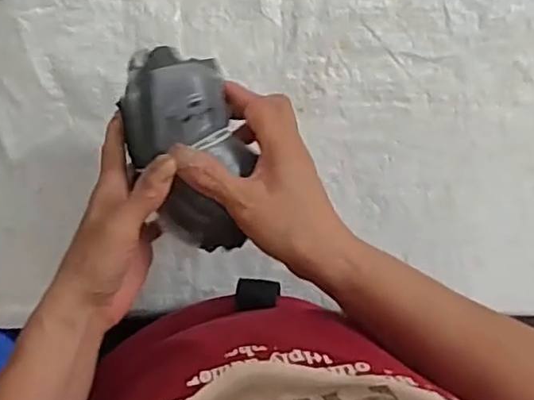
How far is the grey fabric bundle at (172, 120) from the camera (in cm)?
39.7
